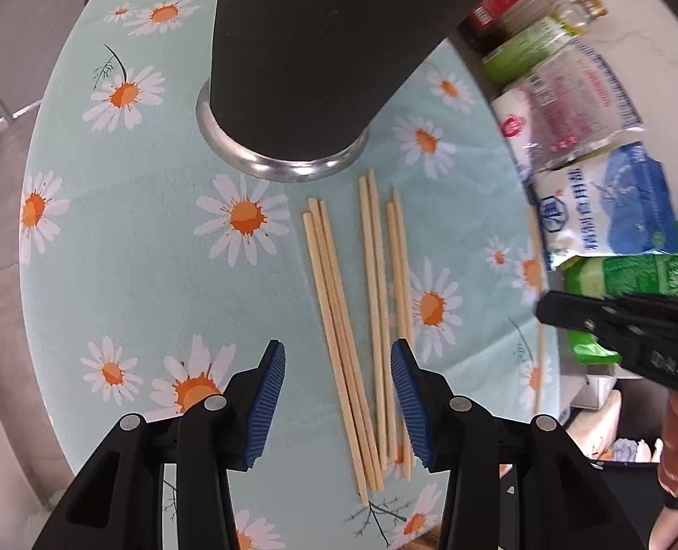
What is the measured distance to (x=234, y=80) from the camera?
4.24 inches

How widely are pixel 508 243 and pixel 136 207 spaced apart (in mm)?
287

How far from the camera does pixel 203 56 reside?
0.16 metres

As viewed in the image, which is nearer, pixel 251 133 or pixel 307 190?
pixel 251 133

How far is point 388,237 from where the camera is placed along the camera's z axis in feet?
0.63

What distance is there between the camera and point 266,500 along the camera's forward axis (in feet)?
0.45

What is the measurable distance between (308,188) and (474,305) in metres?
0.15

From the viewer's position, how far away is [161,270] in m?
0.14

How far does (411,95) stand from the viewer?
0.22m

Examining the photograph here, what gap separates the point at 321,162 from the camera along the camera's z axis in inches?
6.78

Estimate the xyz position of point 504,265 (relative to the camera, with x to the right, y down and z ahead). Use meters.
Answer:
(0.145, -0.009, 0.233)

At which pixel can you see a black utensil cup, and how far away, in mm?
[310,48], 82 mm

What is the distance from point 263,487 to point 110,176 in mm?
205

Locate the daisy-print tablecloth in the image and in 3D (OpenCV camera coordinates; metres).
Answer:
(146, 250), at (-0.104, -0.013, 0.136)

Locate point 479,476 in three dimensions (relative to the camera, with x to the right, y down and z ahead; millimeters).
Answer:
(30, 43, 48)

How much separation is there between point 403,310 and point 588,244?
0.720 feet

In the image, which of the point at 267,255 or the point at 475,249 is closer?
the point at 267,255

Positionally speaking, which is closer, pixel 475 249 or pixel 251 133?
pixel 251 133

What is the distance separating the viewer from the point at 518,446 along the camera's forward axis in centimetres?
5.6
